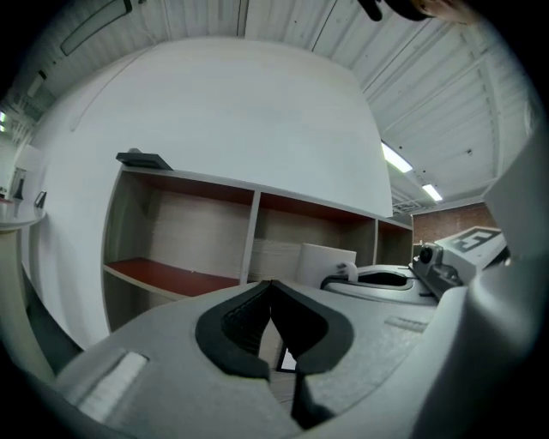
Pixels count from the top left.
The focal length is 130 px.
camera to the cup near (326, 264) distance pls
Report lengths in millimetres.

148 mm.

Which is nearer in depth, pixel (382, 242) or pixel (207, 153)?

Pixel (207, 153).

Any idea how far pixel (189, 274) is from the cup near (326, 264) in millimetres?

306 mm.

